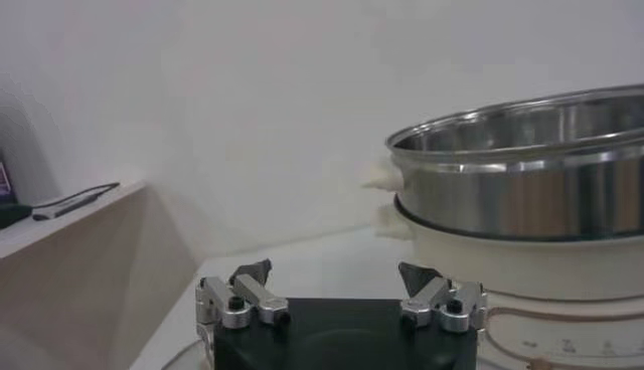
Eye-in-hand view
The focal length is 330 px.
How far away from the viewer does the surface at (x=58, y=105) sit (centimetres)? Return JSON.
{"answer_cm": 64.9}
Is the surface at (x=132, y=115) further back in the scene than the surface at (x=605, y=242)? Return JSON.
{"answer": true}
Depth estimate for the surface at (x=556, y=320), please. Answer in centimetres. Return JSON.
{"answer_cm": 25.2}
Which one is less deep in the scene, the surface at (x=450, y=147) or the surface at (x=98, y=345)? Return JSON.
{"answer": "surface at (x=450, y=147)"}
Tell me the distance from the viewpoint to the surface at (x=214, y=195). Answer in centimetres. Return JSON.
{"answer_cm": 69.5}
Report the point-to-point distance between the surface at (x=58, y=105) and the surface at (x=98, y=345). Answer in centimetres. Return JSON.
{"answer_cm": 56.7}
